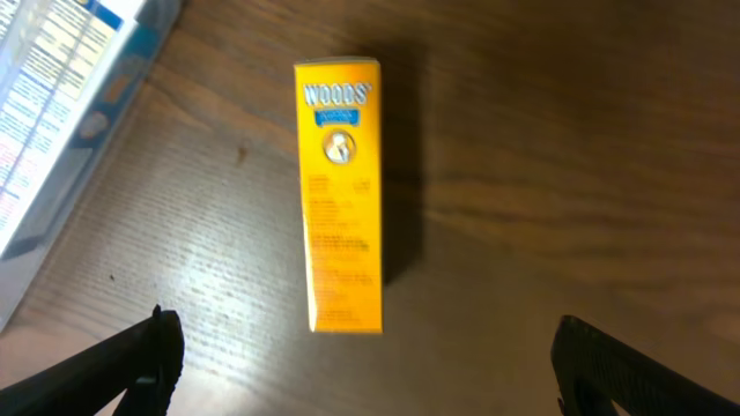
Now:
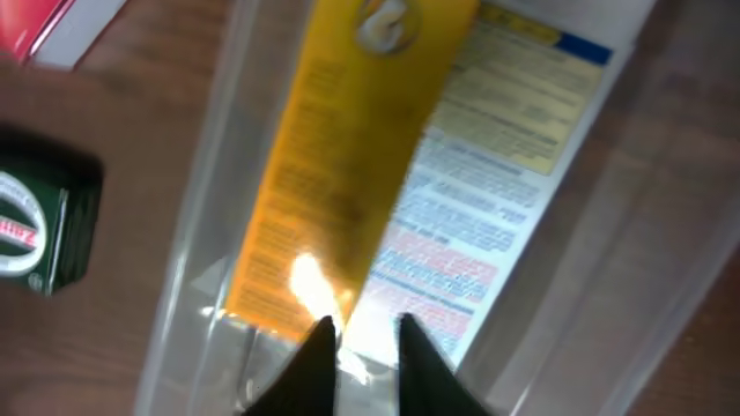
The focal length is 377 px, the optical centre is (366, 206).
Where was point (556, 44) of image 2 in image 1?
[85, 5]
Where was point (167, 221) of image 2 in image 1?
out of view
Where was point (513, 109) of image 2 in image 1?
[52, 43]
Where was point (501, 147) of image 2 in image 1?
[42, 70]
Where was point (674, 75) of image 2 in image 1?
[225, 62]
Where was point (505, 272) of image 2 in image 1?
[44, 169]
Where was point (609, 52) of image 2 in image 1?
[121, 20]
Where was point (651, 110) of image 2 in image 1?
[208, 84]
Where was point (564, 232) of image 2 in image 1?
[144, 165]
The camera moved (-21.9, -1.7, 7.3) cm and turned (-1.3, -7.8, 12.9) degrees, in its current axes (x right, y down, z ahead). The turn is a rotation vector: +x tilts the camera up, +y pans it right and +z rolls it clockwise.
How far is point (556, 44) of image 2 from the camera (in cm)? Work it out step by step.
Same point in image 1: (85, 5)
Lens distortion: small
With the camera's turn undone = (85, 5) rotated by (1.3, 7.8, -12.9) degrees = (121, 70)
Disparity in x = 121 - 556 = -435 px
Pixels from centre = 121 - 366 = -245 px
Depth = (focal length * move right - pixels from centre * move ahead) / disparity = (377 * (-21.9) - (-245) * 7.3) / (-435) = (-8256.3 - (-1788.5)) / (-435) = -6467.8 / (-435) = 14.9 cm
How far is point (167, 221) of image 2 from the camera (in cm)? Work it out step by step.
Same point in image 1: out of view, so can't triangulate
Depth: about 21.2 cm
